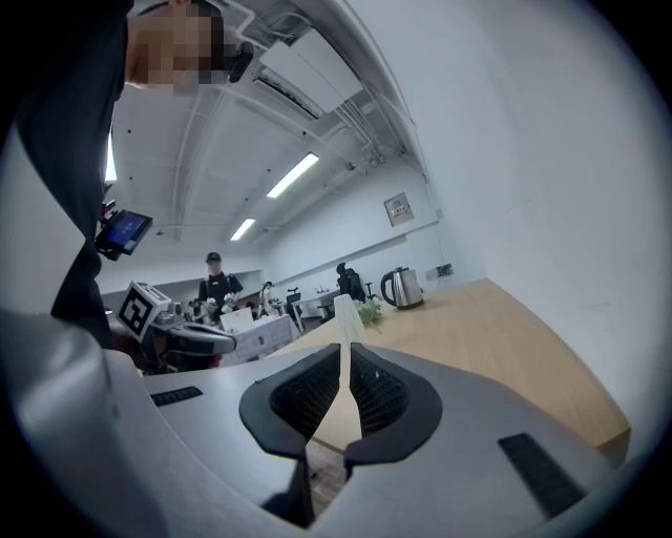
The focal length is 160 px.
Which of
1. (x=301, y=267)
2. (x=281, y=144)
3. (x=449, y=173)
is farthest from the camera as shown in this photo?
(x=301, y=267)

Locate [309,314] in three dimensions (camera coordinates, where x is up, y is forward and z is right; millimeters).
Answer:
(-1251, 4601, -1048)

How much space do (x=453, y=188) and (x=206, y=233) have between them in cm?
594.7

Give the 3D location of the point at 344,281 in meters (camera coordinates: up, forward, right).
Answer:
(-0.131, 2.459, 0.007)

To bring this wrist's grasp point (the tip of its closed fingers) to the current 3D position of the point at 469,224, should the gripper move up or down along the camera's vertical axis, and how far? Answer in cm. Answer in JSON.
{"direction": "up", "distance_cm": 35.5}

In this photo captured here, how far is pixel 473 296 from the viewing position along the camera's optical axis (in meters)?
0.587

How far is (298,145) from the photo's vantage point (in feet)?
7.400

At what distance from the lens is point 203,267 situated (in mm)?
3824

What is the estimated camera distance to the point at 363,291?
341.8cm

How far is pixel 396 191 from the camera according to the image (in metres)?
2.765

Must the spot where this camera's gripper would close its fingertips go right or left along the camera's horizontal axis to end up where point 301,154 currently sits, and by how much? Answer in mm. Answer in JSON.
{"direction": "left", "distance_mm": 746}

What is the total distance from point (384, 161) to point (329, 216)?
5.647 feet

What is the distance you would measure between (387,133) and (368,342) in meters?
3.124

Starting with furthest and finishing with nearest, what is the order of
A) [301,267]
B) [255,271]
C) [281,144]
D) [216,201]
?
[255,271]
[301,267]
[216,201]
[281,144]

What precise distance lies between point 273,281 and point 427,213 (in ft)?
16.530

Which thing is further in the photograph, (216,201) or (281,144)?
(216,201)

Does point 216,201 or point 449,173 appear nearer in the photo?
point 449,173

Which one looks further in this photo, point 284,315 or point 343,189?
point 343,189

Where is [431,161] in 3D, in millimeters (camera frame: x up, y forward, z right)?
(1056, 1224, 818)

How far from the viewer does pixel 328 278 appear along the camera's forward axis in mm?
4048

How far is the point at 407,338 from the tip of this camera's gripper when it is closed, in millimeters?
452

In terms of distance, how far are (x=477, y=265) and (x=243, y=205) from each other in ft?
15.030

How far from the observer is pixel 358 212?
325.1 cm

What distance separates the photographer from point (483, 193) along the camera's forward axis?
1.480ft

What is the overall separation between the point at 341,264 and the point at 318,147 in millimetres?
2051

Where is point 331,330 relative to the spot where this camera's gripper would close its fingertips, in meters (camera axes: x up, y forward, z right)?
(-0.257, 0.720, -0.064)

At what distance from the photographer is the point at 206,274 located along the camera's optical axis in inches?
152.70
